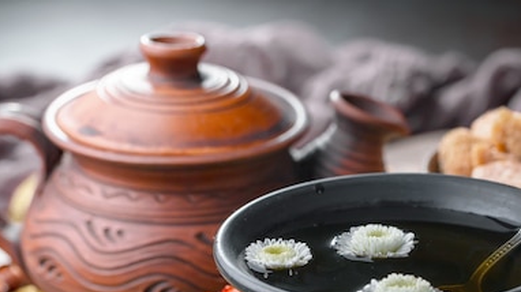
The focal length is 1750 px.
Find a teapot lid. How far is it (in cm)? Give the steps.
Location: (175, 109)
Endpoints: (47, 109), (303, 109)
Span in pixels = 303 - 47 = 256 px
Physical span ~ 10.6 cm
Distance = focal length * physical span / span in pixels = 1750 * 10.6 / 256 = 72.5 cm
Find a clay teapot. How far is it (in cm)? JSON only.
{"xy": [154, 172], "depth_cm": 71.3}
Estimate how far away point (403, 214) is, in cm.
60.7
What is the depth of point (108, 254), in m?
0.725
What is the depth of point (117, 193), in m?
0.725
